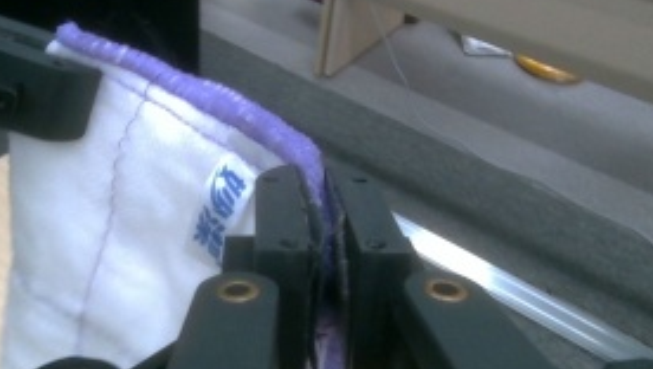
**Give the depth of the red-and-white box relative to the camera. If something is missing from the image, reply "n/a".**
n/a

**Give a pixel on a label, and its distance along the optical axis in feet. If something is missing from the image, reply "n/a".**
(223, 209), 0.4 feet

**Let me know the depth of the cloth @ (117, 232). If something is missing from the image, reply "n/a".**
Estimated at 0.4 feet.

